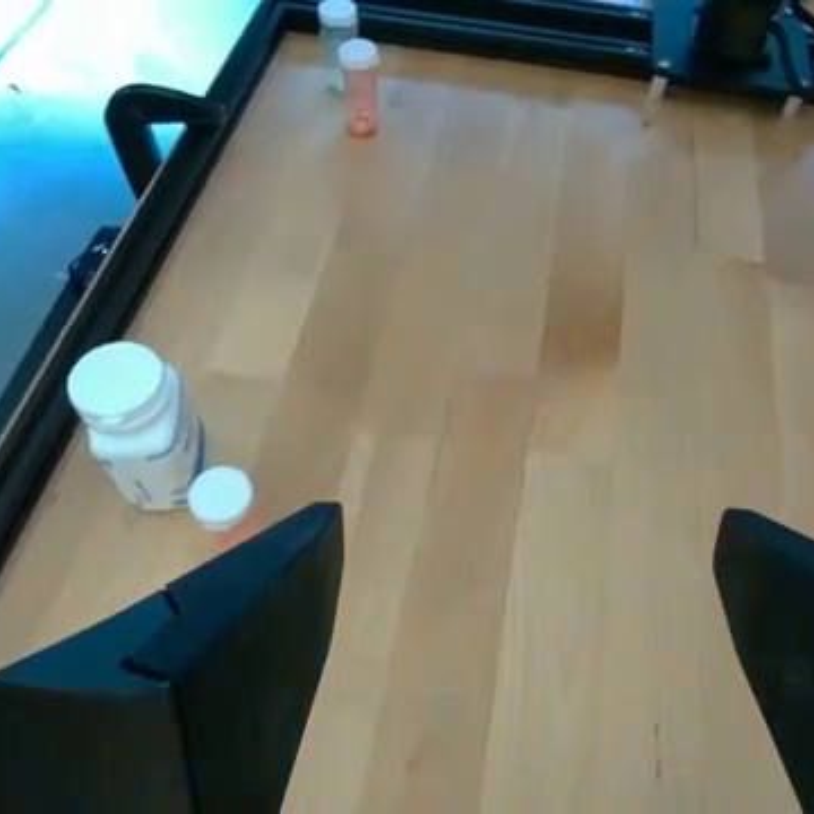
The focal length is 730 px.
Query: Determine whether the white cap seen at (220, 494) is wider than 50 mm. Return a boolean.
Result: false
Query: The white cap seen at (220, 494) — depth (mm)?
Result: From the viewpoint of this photo, the white cap seen at (220, 494) is 309 mm away.
